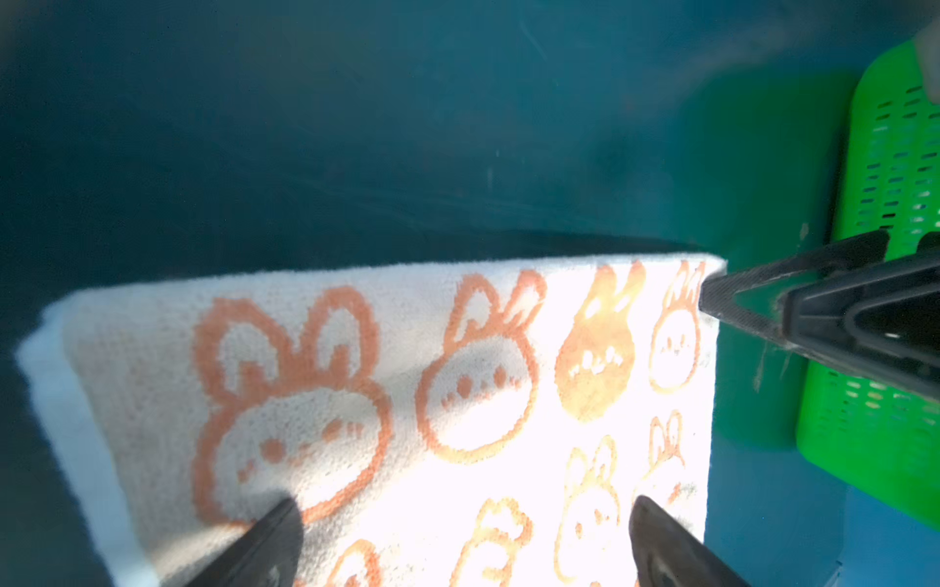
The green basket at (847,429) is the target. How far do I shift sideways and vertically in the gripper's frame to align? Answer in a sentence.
Aligning the claw with the green basket at (847,429) in the gripper frame takes 30.2 centimeters right and 10.8 centimeters down.
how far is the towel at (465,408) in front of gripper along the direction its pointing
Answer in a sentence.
The remaining forward travel before the fingers are even with the towel at (465,408) is 2.0 centimeters.
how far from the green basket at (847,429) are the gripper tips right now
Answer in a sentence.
The distance separating the green basket at (847,429) from the fingertips is 34.3 centimeters.
